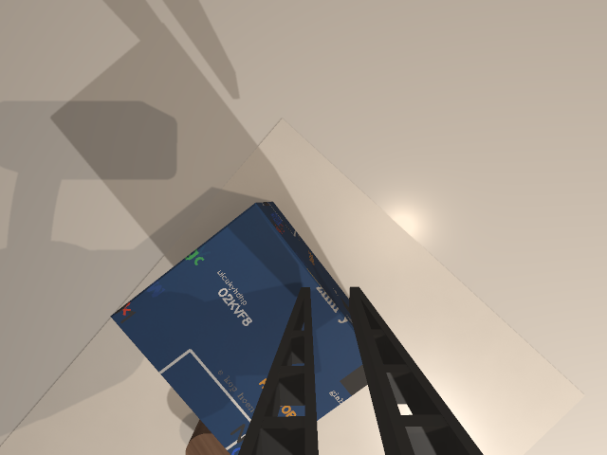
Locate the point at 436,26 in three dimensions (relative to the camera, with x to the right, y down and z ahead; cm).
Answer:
(8.3, -12.5, 17.8)

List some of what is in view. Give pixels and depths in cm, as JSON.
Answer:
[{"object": "box", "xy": [243, 322], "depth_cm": 11.9}]

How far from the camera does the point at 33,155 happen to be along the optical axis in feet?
0.60

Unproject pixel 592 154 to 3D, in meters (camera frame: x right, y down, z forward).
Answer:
(0.187, -0.047, 0.186)

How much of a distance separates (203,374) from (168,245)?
0.10 meters

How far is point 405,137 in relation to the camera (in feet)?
0.60

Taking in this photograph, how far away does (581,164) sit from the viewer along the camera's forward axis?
18.6 centimetres

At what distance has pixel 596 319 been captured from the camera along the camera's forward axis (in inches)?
7.73

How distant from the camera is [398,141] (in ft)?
0.60

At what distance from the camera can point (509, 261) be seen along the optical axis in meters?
0.19

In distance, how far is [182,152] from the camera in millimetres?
184

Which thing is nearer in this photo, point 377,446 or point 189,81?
point 189,81

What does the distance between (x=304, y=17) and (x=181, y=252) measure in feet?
0.55

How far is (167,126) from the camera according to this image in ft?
0.60

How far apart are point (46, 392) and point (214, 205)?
0.18m

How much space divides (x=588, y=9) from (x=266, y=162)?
0.724 feet
